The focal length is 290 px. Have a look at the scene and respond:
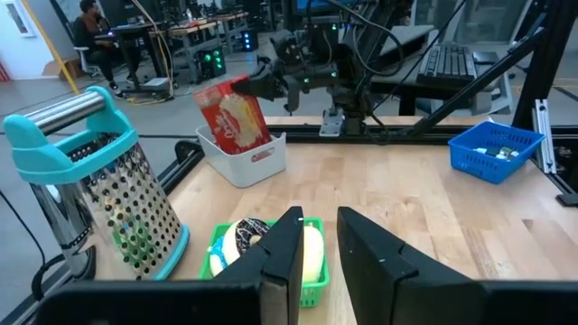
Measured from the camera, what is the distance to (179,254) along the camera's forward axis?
1.390ft

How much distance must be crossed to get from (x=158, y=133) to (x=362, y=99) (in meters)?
2.903

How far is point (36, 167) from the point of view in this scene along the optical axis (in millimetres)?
282

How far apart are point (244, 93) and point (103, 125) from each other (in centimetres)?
24.0

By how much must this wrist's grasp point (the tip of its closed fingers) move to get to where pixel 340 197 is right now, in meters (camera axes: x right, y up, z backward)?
(0.081, -0.039, -0.429)

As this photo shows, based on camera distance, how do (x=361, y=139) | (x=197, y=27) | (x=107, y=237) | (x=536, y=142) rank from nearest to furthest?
(x=107, y=237), (x=536, y=142), (x=361, y=139), (x=197, y=27)

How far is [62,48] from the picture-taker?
5304mm

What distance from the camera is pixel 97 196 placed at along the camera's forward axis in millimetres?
313

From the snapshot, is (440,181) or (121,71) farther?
(121,71)

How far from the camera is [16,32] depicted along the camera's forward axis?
509.1 cm

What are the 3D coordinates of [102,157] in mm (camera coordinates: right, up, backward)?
(-204, 9, -315)

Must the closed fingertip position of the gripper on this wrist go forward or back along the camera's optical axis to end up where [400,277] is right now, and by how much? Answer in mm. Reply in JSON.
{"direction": "back", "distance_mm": 50}

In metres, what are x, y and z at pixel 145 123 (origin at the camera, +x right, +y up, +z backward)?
(-1.695, 0.494, -3.400)

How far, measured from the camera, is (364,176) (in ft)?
1.935

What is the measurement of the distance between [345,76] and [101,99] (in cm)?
44.3

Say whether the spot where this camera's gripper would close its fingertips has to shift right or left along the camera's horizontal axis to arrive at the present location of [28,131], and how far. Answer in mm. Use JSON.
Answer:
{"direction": "left", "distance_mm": 252}

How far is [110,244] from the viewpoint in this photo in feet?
1.087

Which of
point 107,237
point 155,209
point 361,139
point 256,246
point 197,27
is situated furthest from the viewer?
point 197,27

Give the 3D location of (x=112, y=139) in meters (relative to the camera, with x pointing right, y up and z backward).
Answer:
(-0.227, 0.033, -0.370)

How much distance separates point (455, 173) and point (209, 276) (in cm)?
48.7

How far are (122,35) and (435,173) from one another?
447.8cm

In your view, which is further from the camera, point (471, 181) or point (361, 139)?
point (361, 139)

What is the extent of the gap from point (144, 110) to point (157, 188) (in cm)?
389.2

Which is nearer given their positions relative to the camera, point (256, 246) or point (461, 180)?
point (256, 246)

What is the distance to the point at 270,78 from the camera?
519 mm

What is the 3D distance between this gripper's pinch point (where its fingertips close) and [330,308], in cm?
29.1

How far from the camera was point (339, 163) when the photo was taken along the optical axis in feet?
2.101
